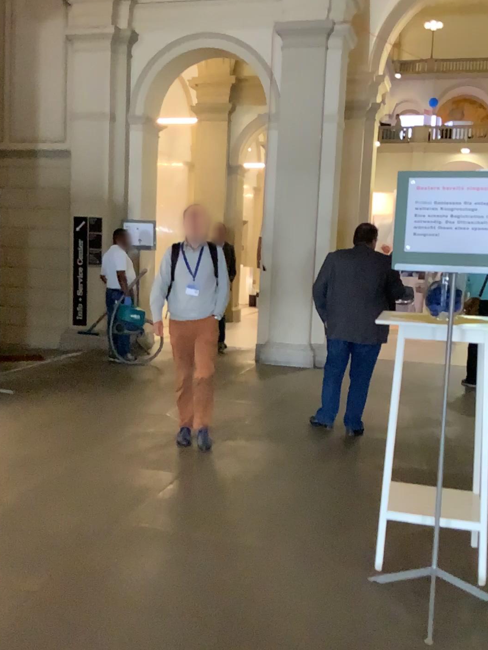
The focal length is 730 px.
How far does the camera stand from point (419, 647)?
2.75 m

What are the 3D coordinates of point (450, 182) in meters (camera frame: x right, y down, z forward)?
(0.82, -0.57, 2.91)

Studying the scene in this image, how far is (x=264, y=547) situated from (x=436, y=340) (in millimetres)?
1343

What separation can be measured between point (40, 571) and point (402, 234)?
2144mm

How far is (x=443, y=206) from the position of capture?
294 cm

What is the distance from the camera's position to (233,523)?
12.8ft

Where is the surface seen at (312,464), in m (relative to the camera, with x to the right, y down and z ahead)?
(0.47, 0.95, 4.96)

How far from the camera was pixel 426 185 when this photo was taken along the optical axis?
295cm

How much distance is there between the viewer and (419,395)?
341 cm

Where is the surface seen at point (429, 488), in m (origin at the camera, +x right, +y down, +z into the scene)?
(0.94, 0.83, 3.71)

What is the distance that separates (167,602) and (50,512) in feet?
3.85

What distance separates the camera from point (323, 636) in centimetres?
279

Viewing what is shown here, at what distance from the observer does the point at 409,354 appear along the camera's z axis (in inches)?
128

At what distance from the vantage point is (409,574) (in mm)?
3327

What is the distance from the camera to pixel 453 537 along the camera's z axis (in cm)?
375
